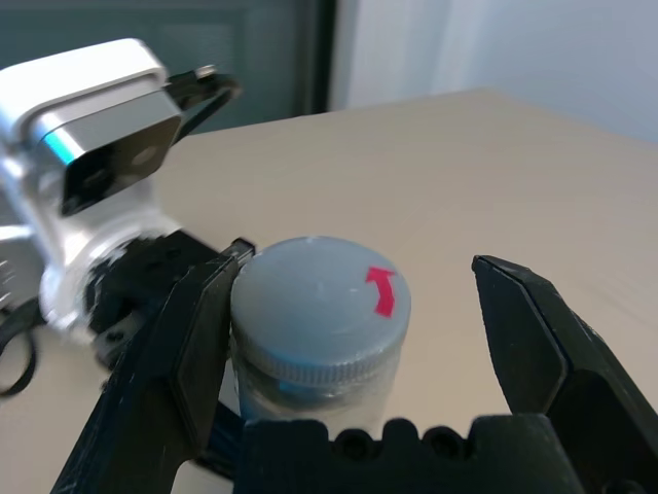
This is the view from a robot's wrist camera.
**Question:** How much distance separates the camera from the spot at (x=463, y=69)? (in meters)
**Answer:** It's about 1.065 meters away.

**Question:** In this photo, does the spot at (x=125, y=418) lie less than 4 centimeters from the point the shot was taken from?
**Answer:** no

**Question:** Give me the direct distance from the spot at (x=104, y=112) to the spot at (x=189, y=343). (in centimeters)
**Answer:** They're about 9.1 centimeters apart.

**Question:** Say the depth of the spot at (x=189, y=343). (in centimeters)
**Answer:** I'd estimate 8.3 centimeters.

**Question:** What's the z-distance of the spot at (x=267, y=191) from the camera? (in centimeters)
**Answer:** The camera is 59.1 centimeters from the spot at (x=267, y=191).

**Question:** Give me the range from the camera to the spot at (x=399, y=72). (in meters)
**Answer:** The camera is 1.085 meters from the spot at (x=399, y=72).

